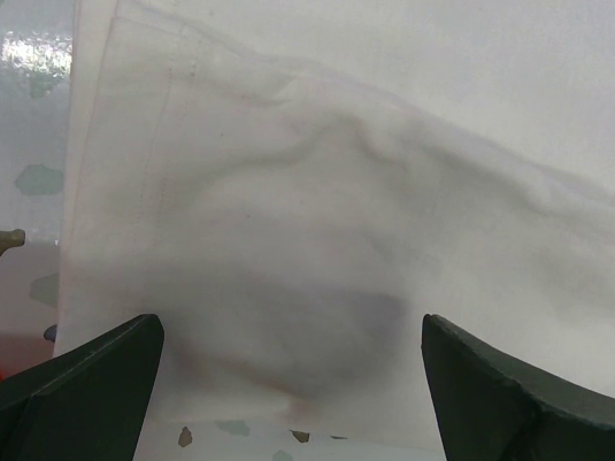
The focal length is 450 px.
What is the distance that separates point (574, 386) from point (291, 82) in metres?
0.12

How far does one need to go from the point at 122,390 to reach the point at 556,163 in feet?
0.54

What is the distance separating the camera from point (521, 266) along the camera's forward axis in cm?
17.2

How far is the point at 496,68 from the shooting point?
0.15 m

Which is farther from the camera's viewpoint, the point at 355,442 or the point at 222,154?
the point at 355,442

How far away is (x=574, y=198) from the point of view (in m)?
0.17

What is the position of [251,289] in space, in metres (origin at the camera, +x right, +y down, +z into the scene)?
(-0.020, 0.021, 0.159)

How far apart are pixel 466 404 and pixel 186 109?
117 millimetres

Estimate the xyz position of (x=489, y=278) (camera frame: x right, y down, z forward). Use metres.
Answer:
(0.070, 0.019, 0.171)

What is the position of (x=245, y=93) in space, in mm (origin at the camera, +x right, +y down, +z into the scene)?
(-20, -44, 145)

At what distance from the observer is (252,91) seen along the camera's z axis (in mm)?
146

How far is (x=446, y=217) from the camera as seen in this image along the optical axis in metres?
0.16

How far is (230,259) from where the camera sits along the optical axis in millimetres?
155

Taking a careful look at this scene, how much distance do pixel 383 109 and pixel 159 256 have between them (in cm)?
9.1

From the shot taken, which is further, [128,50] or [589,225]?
[589,225]

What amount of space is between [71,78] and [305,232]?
0.09 m

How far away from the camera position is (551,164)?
165 millimetres

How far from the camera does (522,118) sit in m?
0.16

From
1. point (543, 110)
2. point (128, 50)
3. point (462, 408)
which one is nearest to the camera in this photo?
point (462, 408)

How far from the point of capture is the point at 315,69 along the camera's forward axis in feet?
0.48

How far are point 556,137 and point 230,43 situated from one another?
120 millimetres

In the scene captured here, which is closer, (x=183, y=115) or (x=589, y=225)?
(x=183, y=115)

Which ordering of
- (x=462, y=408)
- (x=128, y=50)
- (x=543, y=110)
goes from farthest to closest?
(x=543, y=110) → (x=128, y=50) → (x=462, y=408)
